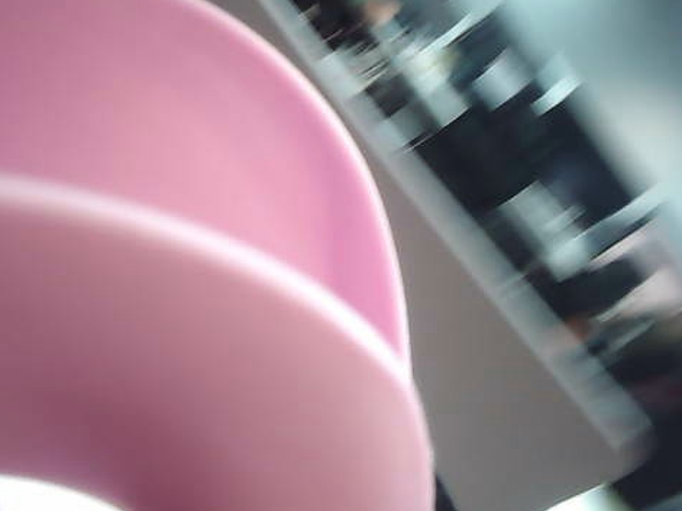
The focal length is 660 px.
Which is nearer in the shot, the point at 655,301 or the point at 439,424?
the point at 439,424

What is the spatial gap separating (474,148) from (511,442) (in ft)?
8.852

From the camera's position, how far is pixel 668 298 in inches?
115.87

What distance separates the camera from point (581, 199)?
304.4cm

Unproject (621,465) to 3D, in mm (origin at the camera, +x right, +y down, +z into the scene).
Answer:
(253, 189, 588)

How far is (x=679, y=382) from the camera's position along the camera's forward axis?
299.8 cm

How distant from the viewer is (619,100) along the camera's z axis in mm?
2930

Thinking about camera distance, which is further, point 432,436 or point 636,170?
point 636,170

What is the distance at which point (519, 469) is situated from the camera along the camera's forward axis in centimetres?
61.2

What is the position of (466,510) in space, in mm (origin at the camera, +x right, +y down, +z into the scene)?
(123, 248, 645)

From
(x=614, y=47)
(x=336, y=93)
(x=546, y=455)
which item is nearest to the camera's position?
(x=336, y=93)

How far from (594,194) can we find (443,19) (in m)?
1.094

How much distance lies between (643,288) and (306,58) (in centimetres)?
288.6

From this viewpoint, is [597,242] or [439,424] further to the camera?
[597,242]

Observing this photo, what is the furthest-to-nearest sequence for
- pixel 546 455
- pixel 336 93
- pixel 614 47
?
pixel 614 47 → pixel 546 455 → pixel 336 93

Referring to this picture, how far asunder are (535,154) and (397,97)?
28.41 inches

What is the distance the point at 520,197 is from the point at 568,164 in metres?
0.268

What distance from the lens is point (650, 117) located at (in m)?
2.898

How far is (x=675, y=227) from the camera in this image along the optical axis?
9.551 feet

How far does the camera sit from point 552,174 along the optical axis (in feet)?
10.069

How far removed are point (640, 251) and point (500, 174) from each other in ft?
2.403

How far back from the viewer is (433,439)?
0.613 metres

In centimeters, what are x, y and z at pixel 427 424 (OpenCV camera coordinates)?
(8.0, 15.6, 60.8)
